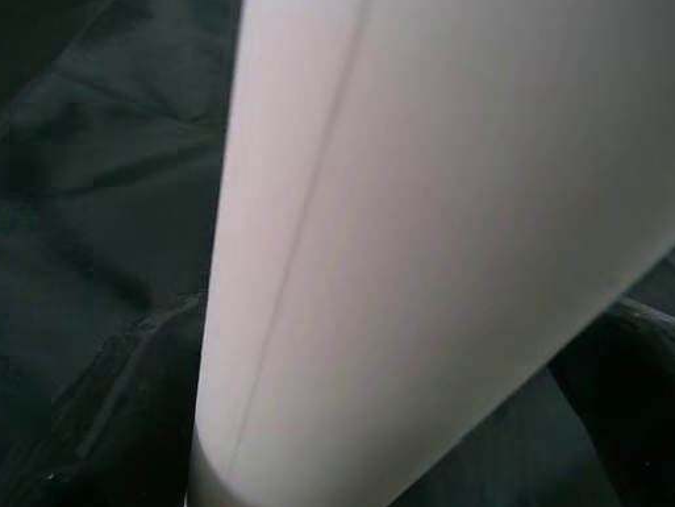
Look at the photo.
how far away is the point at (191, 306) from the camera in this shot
Roughly 7.7 cm.

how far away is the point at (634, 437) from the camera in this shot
Roughly 7.0 cm.

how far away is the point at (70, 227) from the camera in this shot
Roughly 20.4 cm.

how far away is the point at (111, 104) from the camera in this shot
Roughly 26.3 cm.

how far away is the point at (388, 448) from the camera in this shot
Roughly 6.0 cm.

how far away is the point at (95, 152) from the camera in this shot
Roughly 23.7 cm.

